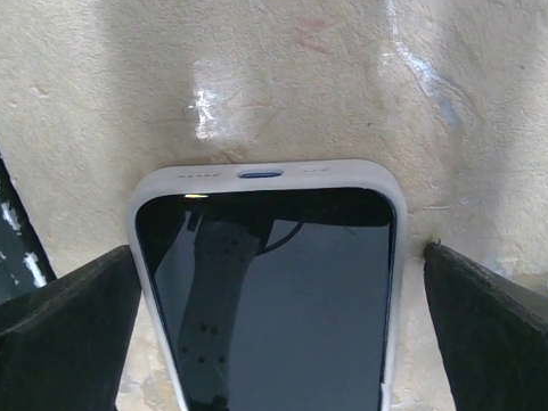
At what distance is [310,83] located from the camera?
120 millimetres

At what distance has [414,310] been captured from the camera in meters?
0.164

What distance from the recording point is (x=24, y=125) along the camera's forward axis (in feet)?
0.429

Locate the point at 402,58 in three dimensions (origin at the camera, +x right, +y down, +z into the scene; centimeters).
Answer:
(3.0, -3.5, 11.5)

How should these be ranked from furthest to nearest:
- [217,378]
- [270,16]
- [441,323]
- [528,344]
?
[217,378] > [441,323] > [270,16] > [528,344]

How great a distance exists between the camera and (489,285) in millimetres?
105

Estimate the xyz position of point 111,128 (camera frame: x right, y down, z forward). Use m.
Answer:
(-0.043, -0.020, 0.130)

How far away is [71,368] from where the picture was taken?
10.1cm

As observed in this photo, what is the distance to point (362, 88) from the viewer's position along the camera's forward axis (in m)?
0.120

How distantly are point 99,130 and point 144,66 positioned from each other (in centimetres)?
2.3

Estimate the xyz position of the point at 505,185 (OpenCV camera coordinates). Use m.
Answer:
(0.064, -0.006, 0.134)

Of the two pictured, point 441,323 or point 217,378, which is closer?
point 441,323

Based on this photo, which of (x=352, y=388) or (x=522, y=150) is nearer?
(x=522, y=150)

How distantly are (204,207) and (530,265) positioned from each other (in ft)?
0.330

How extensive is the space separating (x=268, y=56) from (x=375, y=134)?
1.34 inches

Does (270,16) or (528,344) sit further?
(270,16)

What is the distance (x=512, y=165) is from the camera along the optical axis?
0.130 meters

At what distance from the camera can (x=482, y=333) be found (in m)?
0.104

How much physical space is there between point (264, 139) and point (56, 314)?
0.065m

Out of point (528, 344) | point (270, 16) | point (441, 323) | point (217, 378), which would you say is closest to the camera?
point (528, 344)

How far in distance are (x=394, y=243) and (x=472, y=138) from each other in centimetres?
3.5

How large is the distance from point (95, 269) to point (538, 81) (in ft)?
0.378

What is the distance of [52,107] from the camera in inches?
5.02
